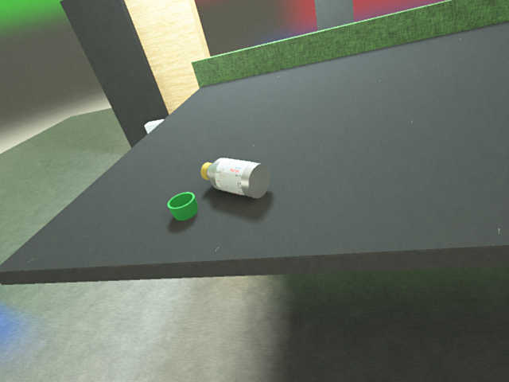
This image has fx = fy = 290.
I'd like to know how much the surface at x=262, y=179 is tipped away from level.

Approx. 90 degrees

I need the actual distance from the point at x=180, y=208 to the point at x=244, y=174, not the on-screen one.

Approx. 4.3 inches

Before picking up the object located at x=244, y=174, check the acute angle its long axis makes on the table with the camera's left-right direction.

Approx. 37 degrees

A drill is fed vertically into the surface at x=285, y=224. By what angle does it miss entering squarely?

Approx. 0 degrees

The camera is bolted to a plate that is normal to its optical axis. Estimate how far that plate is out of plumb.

Approx. 31 degrees

